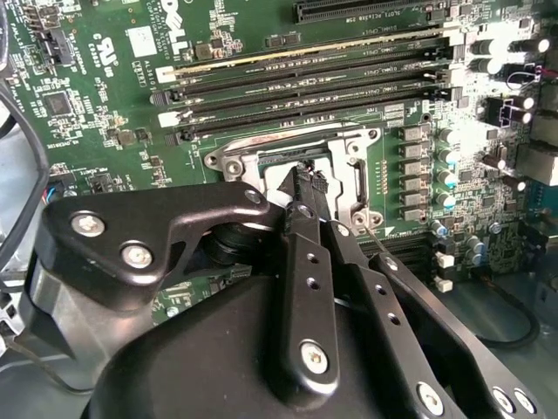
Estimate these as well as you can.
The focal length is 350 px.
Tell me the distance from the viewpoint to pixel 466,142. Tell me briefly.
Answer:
The z-distance from the camera to pixel 466,142 is 20.6 cm.
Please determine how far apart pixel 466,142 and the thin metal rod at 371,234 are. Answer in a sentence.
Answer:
Taking depth into account, pixel 466,142 and the thin metal rod at 371,234 are 7.9 cm apart.
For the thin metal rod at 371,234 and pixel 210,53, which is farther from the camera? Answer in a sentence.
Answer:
Comparing pixel 210,53 and the thin metal rod at 371,234, the more distant object is the thin metal rod at 371,234.
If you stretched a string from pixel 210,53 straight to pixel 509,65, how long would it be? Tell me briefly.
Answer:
Going straight from pixel 210,53 to pixel 509,65 covers 16.2 cm.
